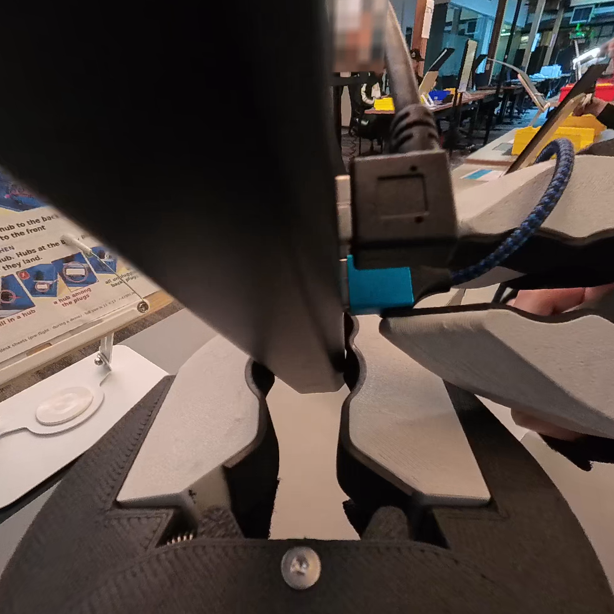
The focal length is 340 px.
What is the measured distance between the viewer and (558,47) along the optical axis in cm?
505.7

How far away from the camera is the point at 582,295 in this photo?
0.126 meters

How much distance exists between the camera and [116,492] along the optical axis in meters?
0.062

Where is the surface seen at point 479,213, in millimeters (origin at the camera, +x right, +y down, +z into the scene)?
(39, -20, 77)

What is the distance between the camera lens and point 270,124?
0.110 ft

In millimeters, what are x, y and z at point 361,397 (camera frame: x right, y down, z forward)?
(14, 23, 83)

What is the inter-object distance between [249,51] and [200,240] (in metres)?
0.022

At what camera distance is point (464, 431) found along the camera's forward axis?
7.3 centimetres

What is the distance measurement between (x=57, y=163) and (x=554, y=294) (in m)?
0.153

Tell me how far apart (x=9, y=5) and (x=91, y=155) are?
12 millimetres

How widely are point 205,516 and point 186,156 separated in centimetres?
5.7

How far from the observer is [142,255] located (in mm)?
47

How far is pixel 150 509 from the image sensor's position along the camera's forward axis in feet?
0.194

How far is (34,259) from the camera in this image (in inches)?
12.29

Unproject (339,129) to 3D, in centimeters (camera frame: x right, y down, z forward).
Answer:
(24.1, -128.9, 259.5)

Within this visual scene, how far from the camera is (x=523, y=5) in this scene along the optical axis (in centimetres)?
515.2
